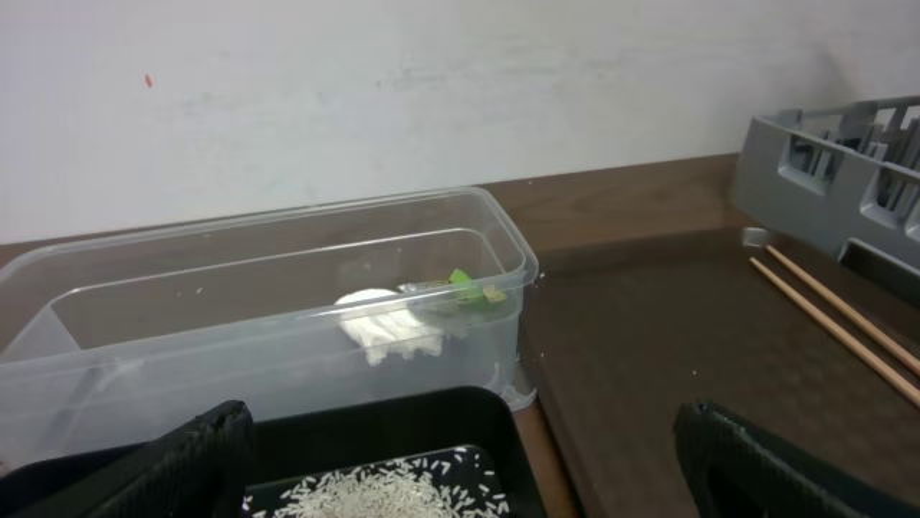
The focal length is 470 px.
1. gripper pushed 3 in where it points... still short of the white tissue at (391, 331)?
Yes.
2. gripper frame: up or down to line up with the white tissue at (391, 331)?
Down.
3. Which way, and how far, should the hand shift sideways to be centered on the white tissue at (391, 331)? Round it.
Left: 0.04 m.
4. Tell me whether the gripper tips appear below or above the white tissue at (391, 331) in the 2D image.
Below.
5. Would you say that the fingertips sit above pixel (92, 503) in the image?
Yes.
